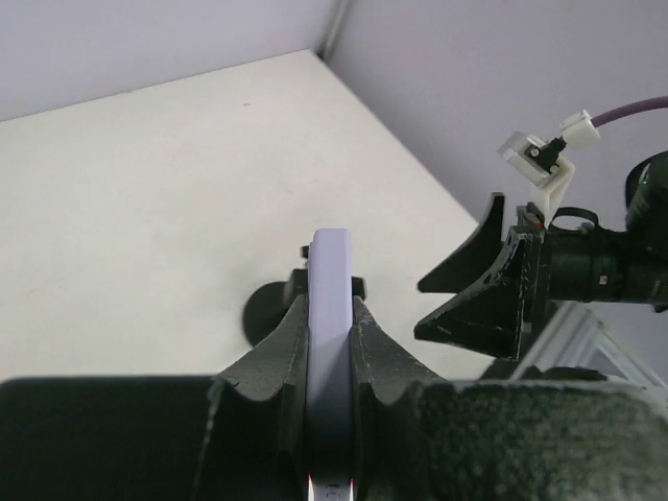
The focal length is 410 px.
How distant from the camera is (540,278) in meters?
0.289

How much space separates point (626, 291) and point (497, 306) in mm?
96

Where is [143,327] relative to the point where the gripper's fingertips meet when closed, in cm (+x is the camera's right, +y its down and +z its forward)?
(-23.2, 6.8, 34.4)

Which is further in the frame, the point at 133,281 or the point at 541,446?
the point at 133,281

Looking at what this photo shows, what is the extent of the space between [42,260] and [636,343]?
37.50 inches

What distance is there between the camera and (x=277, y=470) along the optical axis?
6.3 centimetres

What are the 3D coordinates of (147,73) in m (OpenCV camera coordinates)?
(-0.310, -0.302, 0.667)

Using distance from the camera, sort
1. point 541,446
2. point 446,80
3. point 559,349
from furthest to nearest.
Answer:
point 446,80, point 559,349, point 541,446

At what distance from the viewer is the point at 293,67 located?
0.844 metres

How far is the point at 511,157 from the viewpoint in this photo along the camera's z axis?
311mm

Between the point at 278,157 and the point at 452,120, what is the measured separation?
35.0 cm

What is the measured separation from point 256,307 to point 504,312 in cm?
33.5

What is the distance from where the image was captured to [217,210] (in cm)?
61.1

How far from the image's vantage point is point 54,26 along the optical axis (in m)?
0.519

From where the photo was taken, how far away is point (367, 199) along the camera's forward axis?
727mm

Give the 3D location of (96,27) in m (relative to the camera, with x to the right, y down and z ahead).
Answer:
(-0.328, -0.314, 0.553)

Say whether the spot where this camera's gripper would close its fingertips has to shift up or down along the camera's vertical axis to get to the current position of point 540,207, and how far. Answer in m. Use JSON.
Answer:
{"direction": "up", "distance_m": 0.055}

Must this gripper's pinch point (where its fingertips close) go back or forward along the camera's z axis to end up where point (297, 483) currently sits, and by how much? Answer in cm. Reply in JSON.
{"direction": "back", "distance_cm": 7.0}

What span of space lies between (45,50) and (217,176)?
0.268 m

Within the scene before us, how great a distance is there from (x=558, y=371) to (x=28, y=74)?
2.668 feet

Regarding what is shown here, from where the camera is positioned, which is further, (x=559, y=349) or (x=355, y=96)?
(x=355, y=96)

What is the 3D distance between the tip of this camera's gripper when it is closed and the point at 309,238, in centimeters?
49.7

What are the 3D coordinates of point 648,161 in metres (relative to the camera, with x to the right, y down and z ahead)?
(0.221, -0.068, 0.286)

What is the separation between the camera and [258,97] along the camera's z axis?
763 millimetres

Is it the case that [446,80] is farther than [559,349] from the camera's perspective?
Yes

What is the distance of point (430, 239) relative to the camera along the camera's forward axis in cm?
73.1

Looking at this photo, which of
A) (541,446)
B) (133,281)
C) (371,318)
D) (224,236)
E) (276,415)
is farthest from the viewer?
(224,236)
